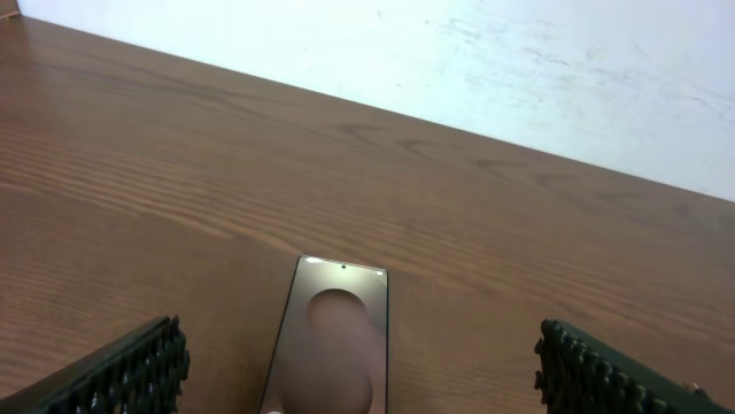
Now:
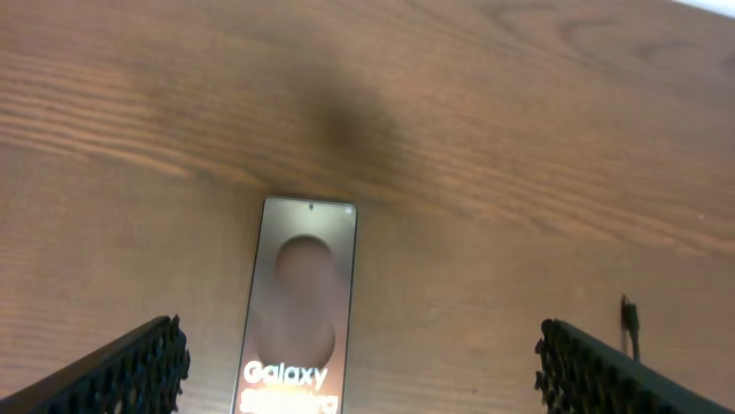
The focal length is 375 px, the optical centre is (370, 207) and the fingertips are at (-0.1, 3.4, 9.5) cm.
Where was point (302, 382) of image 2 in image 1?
out of view
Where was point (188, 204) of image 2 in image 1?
[224, 258]
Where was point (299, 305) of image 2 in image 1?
[331, 353]
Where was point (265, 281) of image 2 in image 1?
[295, 327]
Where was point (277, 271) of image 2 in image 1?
[309, 318]
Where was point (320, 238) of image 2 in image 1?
[353, 293]
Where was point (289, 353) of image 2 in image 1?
[319, 407]
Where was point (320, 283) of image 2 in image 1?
[355, 333]
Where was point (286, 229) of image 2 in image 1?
[319, 282]
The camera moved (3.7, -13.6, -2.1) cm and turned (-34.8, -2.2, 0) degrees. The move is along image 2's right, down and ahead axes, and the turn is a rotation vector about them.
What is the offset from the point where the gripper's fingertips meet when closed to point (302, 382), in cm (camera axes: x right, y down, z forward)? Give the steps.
Match in image 1: out of view, so can't triangulate
Estimated depth ≈ 26.9 cm
Right of the camera = (x - centre x) · depth / focal length = (302 - 370) · 26.9 / 375 = -4.9 cm
Down from the camera = (y - centre y) · depth / focal length = (382 - 207) · 26.9 / 375 = 12.6 cm
Offset = (right, down, depth) - fingertips = (-4.9, 12.6, 26.9) - (-0.1, 3.4, 9.5) = (-4.8, 9.2, 17.4) cm
Would the fingertips close on that exact spot? no
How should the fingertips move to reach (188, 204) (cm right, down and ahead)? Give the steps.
Match in image 1: (224, 258)
Lens distortion: small
Without the rotation = (224, 258) rotated by (34.8, 2.2, 0) degrees = (226, 17)
Disparity in y = 17 - 204 = -187 px
Pixels from centre = 17 - 207 = -190 px
Depth = (focal length · move down - pixels from centre · move ahead) / disparity = (375 · (-13.6) - (-190) · (-2.1)) / (-187) = (-5100 - 399) / (-187) = -5499 / (-187) = 29.4 cm
Right of the camera = (x - centre x) · depth / focal length = (188 - 370) · 29.4 / 375 = -14.3 cm
Down from the camera = (y - centre y) · depth / focal length = (204 - 207) · 29.4 / 375 = -0.2 cm
Offset = (right, down, depth) - fingertips = (-14.3, -0.2, 29.4) - (-0.1, 3.4, 9.5) = (-14.2, -3.6, 19.9) cm
Would the fingertips close on that exact spot? no
